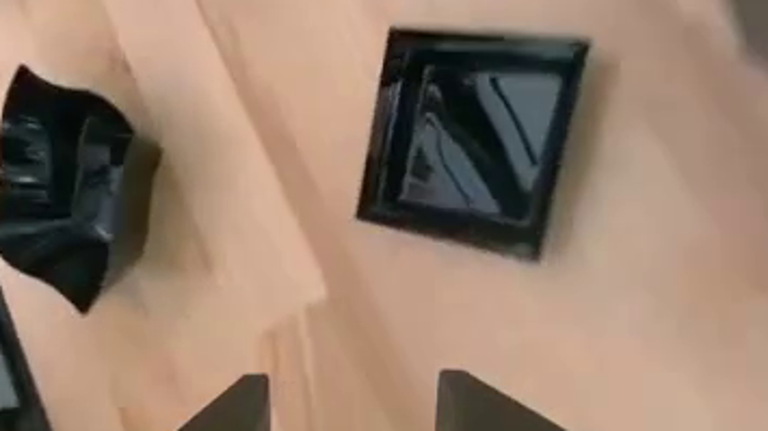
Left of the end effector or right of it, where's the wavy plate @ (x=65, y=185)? left
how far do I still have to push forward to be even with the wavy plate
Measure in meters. 0.202
